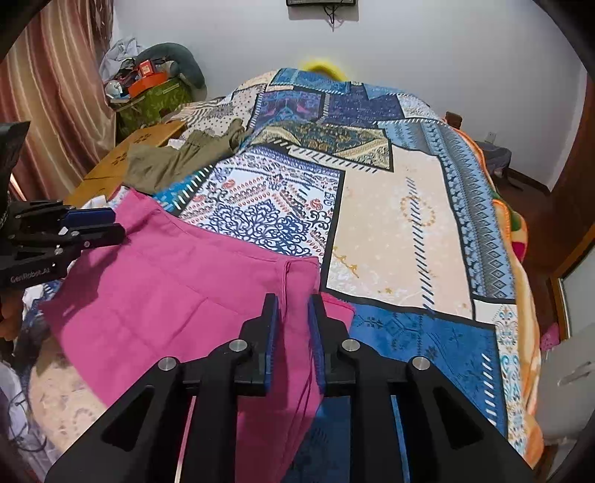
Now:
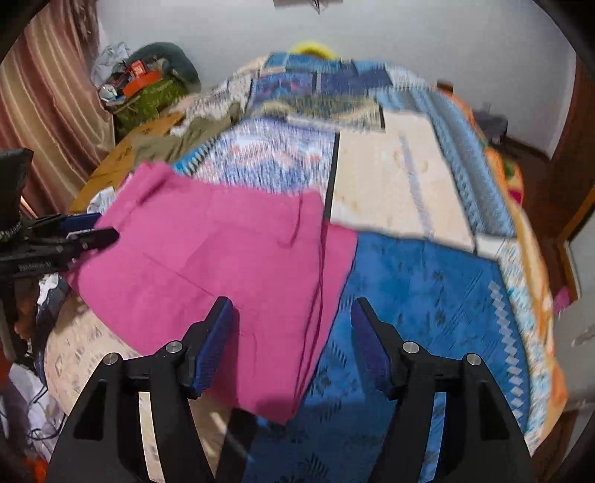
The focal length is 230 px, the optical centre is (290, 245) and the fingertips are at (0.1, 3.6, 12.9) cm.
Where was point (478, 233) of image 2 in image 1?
[478, 296]
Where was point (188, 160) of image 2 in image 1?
[178, 193]
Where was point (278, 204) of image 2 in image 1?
[267, 268]
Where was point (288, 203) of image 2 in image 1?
[278, 269]
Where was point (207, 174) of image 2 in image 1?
[198, 210]
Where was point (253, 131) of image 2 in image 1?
[251, 161]
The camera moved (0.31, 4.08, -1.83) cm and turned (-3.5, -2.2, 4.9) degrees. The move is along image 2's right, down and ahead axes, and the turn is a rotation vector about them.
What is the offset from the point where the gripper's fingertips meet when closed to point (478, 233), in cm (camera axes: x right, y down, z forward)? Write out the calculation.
Match in image 1: (478, 296)
Lens distortion: too large to triangulate
Depth ≈ 19.8 cm
Right of the camera ≈ 21.6 cm
Down from the camera ≈ -1.4 cm
Offset = (right, down, depth) - fingertips = (21.6, -1.4, 19.8) - (0.1, 3.6, 12.9) = (21.5, -5.0, 6.9) cm
Between the fingers? no
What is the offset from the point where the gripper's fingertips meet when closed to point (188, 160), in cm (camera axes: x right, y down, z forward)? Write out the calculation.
Match in image 1: (178, 193)
Lens distortion: too large to triangulate
Depth ≈ 27.4 cm
Right of the camera ≈ -13.8 cm
Down from the camera ≈ -11.5 cm
Offset = (right, down, depth) - fingertips = (-13.8, -11.5, 27.4) - (0.1, 3.6, 12.9) = (-13.9, -15.1, 14.5) cm
Between the fingers? no
